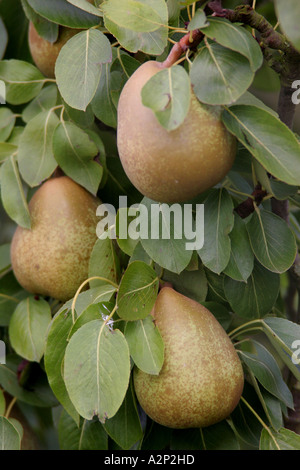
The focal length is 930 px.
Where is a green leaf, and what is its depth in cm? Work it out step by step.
Location: (58, 358)
Endpoints: (57, 312), (74, 422)
Size in pixels = √((74 - 57)² + (422 - 312)²) = 111 px
Real size ≈ 7.5 cm
Depth = focal length · real size / size in pixels = 930 · 7.5 / 111 = 62.8 cm
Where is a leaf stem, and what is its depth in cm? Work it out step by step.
Location: (260, 421)
Endpoints: (242, 396), (280, 449)
Size in pixels = √((280 - 242)² + (449 - 396)²) = 65 px
Real size ≈ 4.5 cm
Depth = focal length · real size / size in pixels = 930 · 4.5 / 65 = 64.4 cm
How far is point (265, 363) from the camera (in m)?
0.653
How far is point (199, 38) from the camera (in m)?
0.564
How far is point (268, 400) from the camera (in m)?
0.645
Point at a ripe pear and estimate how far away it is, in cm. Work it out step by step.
Location: (190, 367)
Endpoints: (183, 295), (194, 427)
Size in pixels = √((194 - 183)² + (427 - 295)²) = 132 px
Real size ≈ 8.5 cm
Depth = focal length · real size / size in pixels = 930 · 8.5 / 132 = 59.9 cm
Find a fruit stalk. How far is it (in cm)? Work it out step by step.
Location: (183, 47)
Endpoints: (161, 66), (200, 31)
Size in pixels = √((200 - 161)² + (66 - 31)²) = 52 px
Real size ≈ 3.2 cm
Depth = focal length · real size / size in pixels = 930 · 3.2 / 52 = 57.2 cm
